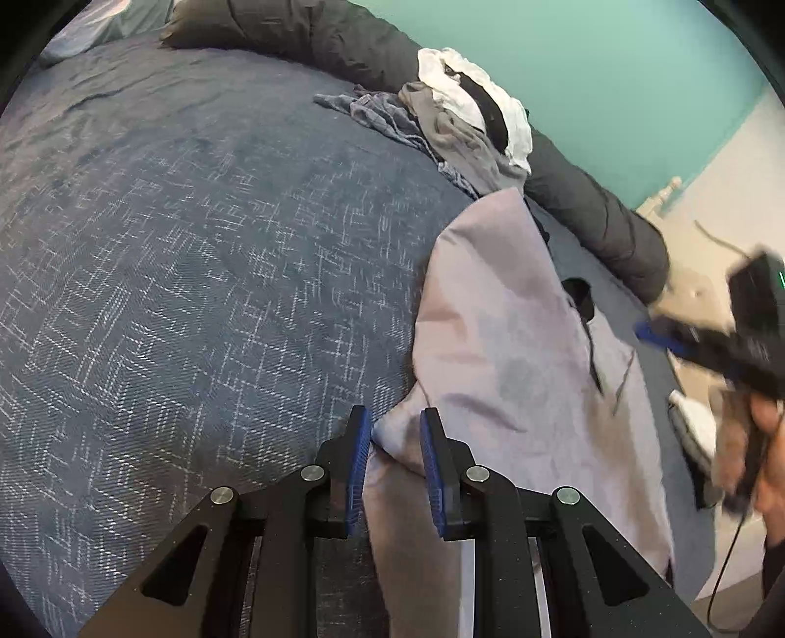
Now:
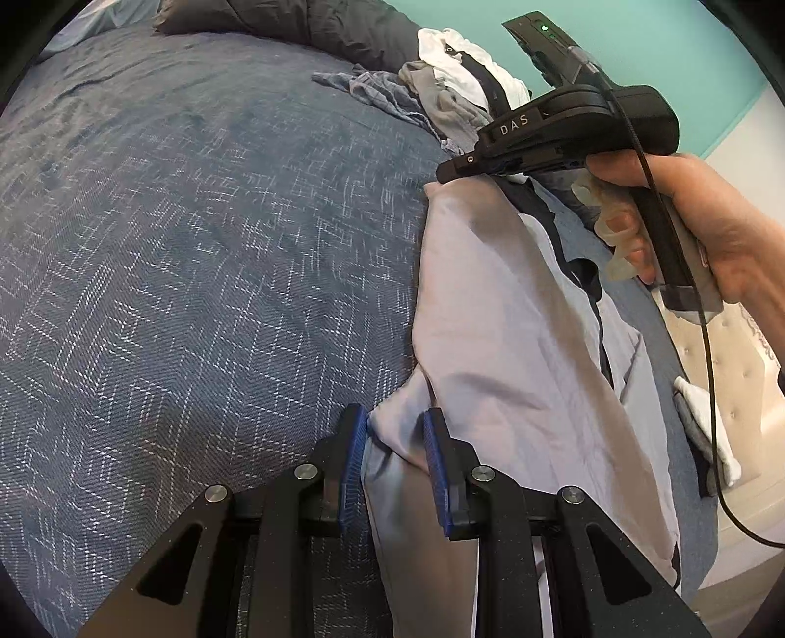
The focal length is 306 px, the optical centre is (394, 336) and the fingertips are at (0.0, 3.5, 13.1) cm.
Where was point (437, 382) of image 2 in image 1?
[435, 399]
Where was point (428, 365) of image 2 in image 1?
[426, 383]
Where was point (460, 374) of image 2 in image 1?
[458, 392]
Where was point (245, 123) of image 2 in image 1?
[249, 148]
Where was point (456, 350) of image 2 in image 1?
[454, 370]
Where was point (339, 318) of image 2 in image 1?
[339, 341]
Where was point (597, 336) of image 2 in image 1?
[588, 355]
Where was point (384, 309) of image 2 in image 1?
[380, 333]
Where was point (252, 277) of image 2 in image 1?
[259, 303]
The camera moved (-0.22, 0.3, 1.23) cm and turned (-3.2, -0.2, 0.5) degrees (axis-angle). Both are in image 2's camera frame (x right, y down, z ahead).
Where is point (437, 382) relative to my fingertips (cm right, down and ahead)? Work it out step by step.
Match in image 1: (435, 399)
Lens distortion: small
Without the rotation = (435, 399) rotated by (3.2, 0.2, -0.5) degrees = (436, 381)
Parallax in x = 436 - 437 = -1 px, too small to triangulate
Depth ~ 13.3 cm
Right of the camera = (x - centre x) * depth / focal length = (437 - 394) * 13.3 / 306 = 1.9 cm
Down from the camera = (y - centre y) * depth / focal length = (382 - 336) * 13.3 / 306 = 2.0 cm
Offset = (right, down, depth) - fingertips = (1.9, 2.0, 13.3) - (0.0, 3.5, 13.1) = (1.9, -1.5, 0.2) cm
If I closed now, would that point be between the fingertips? maybe
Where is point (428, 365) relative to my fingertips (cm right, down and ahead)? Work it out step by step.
Match in image 1: (426, 383)
Lens distortion: small
Without the rotation = (426, 383) rotated by (3.2, 0.2, -0.5) degrees = (427, 365)
Parallax in x = 427 - 428 = -1 px, too small to triangulate
Depth ~ 13.5 cm
Right of the camera = (x - centre x) * depth / focal length = (428 - 394) * 13.5 / 306 = 1.5 cm
Down from the camera = (y - centre y) * depth / focal length = (365 - 336) * 13.5 / 306 = 1.3 cm
Offset = (right, down, depth) - fingertips = (1.5, 1.3, 13.5) - (0.0, 3.5, 13.1) = (1.5, -2.2, 0.4) cm
If I closed now, would that point be between the fingertips? no
